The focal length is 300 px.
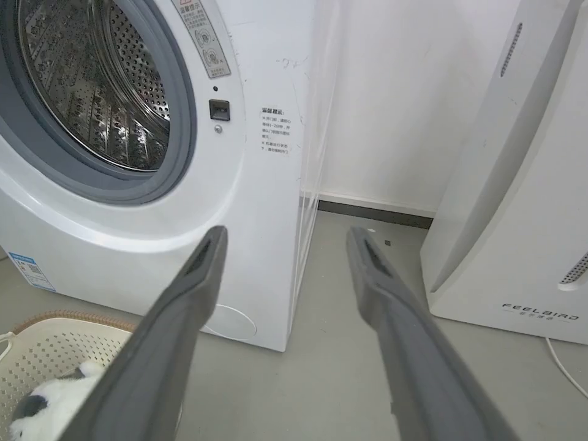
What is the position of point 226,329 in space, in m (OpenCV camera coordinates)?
(-0.130, 0.211, 0.577)

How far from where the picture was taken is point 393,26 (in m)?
0.679

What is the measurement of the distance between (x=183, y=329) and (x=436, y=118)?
84.6 cm

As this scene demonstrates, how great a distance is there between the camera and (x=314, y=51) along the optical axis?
0.268m

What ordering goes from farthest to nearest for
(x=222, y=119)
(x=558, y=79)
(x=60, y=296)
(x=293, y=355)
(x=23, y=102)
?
(x=60, y=296), (x=293, y=355), (x=23, y=102), (x=558, y=79), (x=222, y=119)

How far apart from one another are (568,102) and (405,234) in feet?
1.932

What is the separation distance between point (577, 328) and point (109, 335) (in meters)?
0.892

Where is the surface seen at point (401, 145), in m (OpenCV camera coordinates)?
(0.292, -0.205, 0.832)

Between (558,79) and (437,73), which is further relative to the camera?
(437,73)

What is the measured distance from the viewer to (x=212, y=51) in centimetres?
29.4

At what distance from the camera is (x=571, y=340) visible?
63.7 centimetres

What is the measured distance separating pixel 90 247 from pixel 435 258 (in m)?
0.705

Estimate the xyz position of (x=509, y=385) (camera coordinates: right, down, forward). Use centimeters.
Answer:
(41.7, 31.9, 58.5)

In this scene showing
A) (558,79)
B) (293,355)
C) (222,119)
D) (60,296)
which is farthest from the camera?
(60,296)

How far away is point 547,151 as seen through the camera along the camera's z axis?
41.2cm

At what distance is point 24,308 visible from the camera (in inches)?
25.44

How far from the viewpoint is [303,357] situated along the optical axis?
610 millimetres

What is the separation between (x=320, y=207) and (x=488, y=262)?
0.548m

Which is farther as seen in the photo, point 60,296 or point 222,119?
point 60,296

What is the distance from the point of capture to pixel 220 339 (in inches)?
24.70

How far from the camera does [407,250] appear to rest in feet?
2.874

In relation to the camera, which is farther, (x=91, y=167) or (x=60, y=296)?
(x=60, y=296)

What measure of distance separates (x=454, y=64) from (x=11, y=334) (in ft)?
3.309
